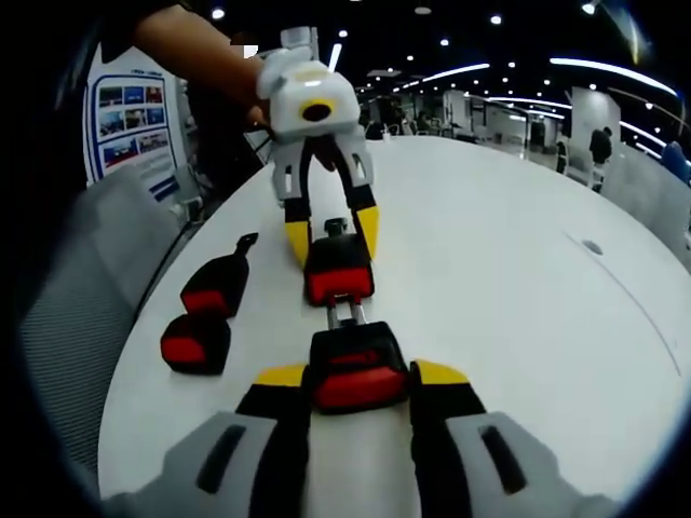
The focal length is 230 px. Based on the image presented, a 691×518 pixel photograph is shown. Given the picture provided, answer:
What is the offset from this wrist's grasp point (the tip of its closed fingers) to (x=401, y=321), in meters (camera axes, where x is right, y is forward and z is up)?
(0.029, 0.030, 0.021)

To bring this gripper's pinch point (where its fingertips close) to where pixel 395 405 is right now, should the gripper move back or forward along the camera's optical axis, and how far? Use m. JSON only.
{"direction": "back", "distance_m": 0.020}

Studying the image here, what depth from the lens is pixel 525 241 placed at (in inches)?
8.73

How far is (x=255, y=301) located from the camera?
0.185 metres

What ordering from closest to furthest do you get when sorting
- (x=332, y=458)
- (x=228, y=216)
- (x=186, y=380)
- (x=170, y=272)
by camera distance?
(x=332, y=458) < (x=186, y=380) < (x=170, y=272) < (x=228, y=216)

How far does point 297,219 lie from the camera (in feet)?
0.632

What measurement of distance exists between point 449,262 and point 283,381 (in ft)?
0.583

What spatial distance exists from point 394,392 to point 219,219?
420mm

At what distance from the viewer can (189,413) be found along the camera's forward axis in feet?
0.315

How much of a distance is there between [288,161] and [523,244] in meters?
0.271

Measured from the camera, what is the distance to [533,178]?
483 mm

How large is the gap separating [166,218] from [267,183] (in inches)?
12.22

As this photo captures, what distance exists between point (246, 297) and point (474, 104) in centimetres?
641.4

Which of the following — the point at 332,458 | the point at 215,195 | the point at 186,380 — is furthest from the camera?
the point at 215,195

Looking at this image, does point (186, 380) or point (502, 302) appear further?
point (502, 302)

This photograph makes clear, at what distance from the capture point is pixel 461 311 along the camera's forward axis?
0.507 ft

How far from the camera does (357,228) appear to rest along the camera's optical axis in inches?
8.16

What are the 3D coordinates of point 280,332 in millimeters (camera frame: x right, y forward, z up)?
(-54, 155, -50)

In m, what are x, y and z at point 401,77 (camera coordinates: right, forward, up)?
(1.220, 4.320, 4.831)

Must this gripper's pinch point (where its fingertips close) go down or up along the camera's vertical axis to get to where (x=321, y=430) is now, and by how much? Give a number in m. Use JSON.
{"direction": "down", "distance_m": 0.026}

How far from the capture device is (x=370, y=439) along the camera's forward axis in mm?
91

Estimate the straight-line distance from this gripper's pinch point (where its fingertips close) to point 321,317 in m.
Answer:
0.053

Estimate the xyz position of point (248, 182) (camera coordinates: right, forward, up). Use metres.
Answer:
(-0.320, 0.612, 0.248)

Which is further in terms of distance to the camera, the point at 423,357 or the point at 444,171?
the point at 444,171

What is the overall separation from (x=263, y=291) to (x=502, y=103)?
21.814 feet

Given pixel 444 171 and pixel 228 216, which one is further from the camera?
pixel 444 171

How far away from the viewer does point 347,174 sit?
19.9 centimetres
